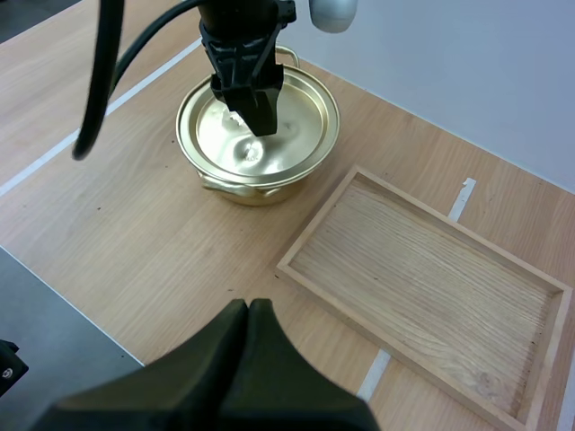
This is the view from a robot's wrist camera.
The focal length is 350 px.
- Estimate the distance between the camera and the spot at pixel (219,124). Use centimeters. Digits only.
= 36.6
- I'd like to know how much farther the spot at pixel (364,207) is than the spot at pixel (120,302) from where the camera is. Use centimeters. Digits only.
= 6.1
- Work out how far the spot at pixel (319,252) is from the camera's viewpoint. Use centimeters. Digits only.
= 37.3
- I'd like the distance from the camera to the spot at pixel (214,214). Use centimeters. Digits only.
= 39.7
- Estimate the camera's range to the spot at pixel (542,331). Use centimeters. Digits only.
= 34.5
